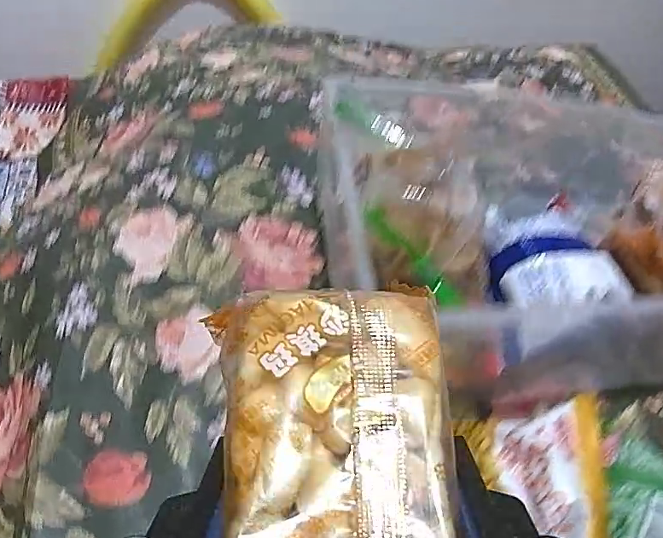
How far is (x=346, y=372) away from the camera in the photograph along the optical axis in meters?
0.102

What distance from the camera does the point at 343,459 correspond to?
9.1 cm

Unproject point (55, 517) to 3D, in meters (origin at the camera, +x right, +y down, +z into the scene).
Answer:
(-0.108, 0.093, 0.165)

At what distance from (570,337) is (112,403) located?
191mm

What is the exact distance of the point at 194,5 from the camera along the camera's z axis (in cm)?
119.5

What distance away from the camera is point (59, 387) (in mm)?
204

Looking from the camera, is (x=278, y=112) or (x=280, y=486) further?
(x=278, y=112)

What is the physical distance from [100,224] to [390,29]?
130.6cm

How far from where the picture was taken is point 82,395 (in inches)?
8.09

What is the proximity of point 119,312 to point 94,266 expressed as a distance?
34mm

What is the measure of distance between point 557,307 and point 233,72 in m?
0.371

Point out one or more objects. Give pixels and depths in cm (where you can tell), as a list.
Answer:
- floral bedspread (140,296): 24.7 cm
- clear plastic bin (618,334)

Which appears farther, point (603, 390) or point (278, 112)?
point (278, 112)

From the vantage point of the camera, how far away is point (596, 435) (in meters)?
0.182

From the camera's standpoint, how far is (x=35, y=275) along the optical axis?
0.860ft

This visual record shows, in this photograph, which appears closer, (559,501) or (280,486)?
(280,486)

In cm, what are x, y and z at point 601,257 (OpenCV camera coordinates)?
(12.8, -0.8, 22.6)

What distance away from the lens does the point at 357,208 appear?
0.193 metres
